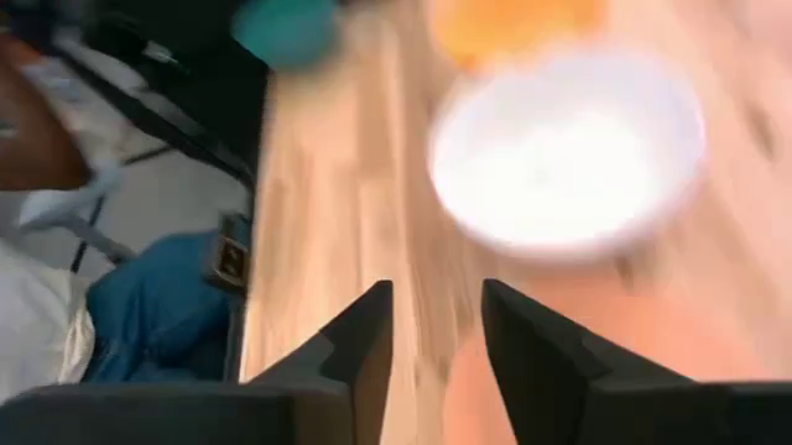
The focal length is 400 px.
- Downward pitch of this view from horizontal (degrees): 55
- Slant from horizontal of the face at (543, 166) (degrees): 9
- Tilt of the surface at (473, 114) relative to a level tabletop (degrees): 60
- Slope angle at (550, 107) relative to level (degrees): 59
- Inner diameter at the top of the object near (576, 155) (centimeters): 16.1
